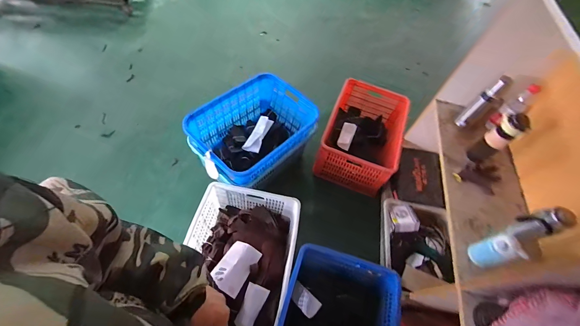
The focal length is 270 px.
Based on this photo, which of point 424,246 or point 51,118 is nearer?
point 424,246

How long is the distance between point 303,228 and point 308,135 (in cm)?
58.1

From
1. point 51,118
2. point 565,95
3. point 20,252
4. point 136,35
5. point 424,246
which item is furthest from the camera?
point 136,35

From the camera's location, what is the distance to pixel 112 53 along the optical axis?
196.9 centimetres

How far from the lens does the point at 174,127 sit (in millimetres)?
1610

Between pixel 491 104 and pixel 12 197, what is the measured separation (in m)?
1.386

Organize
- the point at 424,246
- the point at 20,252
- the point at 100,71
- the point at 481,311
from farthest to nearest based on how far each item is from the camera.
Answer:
the point at 100,71
the point at 424,246
the point at 481,311
the point at 20,252

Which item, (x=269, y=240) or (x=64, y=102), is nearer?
(x=269, y=240)

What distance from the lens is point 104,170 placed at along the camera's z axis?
149.6 centimetres

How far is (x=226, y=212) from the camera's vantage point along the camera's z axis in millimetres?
1401

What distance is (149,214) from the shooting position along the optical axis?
57.52 inches

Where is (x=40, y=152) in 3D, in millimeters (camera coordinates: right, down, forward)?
(-1392, -56, 1502)

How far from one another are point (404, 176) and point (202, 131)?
43.17 inches

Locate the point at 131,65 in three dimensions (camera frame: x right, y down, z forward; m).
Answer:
(-1.147, -0.708, 1.946)

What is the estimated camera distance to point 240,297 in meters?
1.116

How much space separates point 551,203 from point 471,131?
0.381m

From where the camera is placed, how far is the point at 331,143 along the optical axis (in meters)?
1.624

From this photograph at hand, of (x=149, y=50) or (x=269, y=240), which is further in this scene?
(x=149, y=50)

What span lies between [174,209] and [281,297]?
0.797m

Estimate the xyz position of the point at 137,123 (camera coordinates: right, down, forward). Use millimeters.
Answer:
(-916, -240, 1621)

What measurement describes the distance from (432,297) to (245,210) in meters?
0.874

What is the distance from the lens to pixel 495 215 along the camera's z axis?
109.7 cm

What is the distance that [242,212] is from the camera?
1.362 meters
